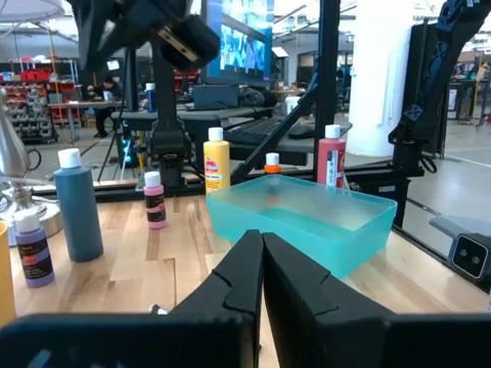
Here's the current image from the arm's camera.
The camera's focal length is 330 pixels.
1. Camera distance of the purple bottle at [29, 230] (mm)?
419 millimetres
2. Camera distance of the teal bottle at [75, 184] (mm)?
460 millimetres
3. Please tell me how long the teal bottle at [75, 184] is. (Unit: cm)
16.7 centimetres
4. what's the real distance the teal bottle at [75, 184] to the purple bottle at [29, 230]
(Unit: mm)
82 millimetres
